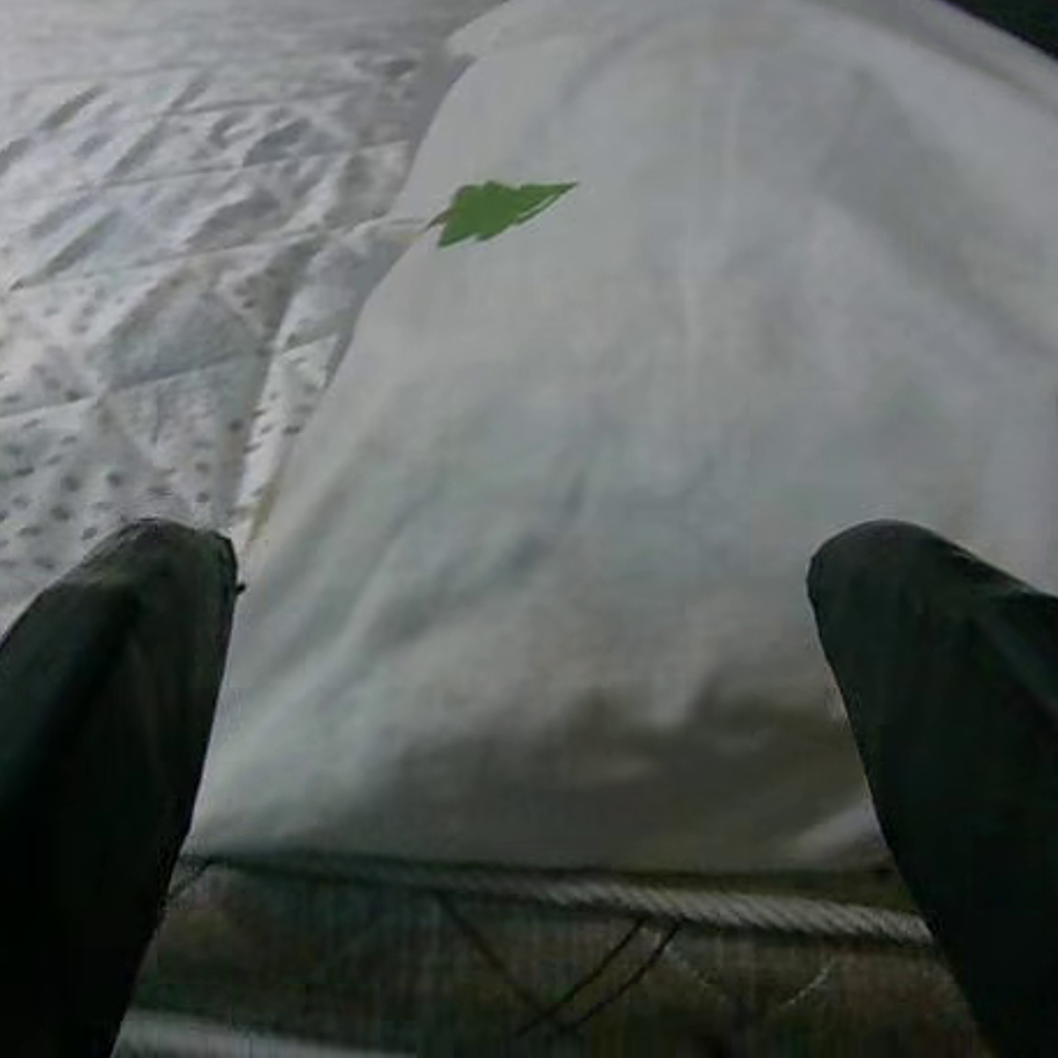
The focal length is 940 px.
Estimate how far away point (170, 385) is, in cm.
44.0
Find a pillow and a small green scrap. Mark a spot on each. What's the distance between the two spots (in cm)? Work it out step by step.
Pillow: pixel (790, 260), depth ~ 25.9 cm
Small green scrap: pixel (482, 211), depth ~ 31.7 cm
Difference in the image plane ~ 8.9 cm
Depth difference = 31.7 - 25.9 = 5.8 cm
Straight-line distance = sqrt(difference in the image plane**2 + depth difference**2) = sqrt(8.9**2 + 5.8**2) = 10.6 cm
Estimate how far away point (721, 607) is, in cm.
22.6
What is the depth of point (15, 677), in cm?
6.5
